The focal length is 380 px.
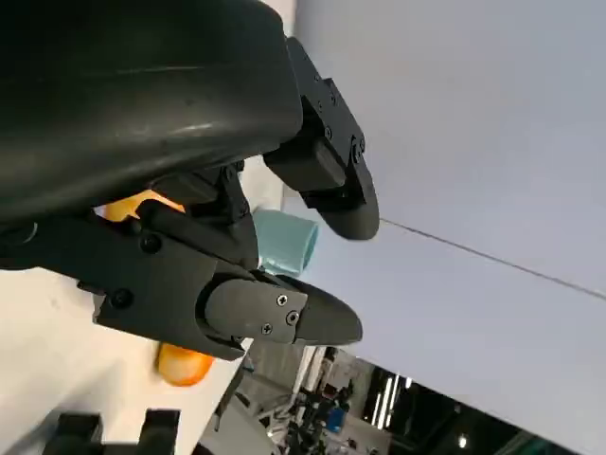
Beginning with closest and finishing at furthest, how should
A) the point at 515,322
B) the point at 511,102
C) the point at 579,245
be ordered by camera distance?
the point at 511,102 < the point at 579,245 < the point at 515,322

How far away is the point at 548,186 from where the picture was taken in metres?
0.485

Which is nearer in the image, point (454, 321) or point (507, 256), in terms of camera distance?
point (507, 256)

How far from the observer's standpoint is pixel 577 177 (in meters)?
0.466

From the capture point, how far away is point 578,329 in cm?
58.4

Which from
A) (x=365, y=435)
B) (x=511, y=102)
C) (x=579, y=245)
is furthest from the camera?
(x=365, y=435)

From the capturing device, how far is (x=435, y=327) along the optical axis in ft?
2.309

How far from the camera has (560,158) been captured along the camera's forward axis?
0.461 meters

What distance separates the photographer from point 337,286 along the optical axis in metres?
0.746

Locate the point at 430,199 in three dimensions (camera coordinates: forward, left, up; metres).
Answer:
(0.564, -0.184, 0.045)

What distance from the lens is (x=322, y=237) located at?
2.269ft

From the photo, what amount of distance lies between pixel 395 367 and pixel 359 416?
3.452m

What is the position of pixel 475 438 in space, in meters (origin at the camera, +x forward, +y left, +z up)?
(3.623, -1.646, -2.064)

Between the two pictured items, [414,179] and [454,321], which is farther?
[454,321]

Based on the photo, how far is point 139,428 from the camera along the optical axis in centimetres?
40.5

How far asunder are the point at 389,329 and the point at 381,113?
441 mm

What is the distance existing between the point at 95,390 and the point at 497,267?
554 millimetres

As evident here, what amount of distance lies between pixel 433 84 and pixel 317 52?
0.160 metres

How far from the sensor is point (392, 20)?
0.448 metres

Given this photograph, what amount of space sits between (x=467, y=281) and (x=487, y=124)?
0.267m

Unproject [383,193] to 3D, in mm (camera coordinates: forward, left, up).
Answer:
(589, -118, 56)

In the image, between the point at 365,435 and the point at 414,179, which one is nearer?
the point at 414,179

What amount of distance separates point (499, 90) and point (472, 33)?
74 millimetres
